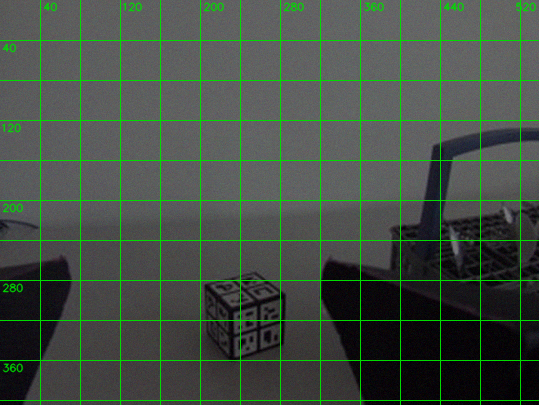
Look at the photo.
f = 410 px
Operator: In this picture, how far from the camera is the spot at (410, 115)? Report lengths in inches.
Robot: 33.1
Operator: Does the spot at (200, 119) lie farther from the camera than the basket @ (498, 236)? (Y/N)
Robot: Y
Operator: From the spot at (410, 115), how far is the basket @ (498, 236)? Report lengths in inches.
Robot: 22.2
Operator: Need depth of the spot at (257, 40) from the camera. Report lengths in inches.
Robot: 29.3
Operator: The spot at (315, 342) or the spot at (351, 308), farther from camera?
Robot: spot at (315, 342)
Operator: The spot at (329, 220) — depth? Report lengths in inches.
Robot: 31.2
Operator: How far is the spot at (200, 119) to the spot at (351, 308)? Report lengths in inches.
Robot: 28.1
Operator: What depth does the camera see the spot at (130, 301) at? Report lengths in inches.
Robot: 19.0
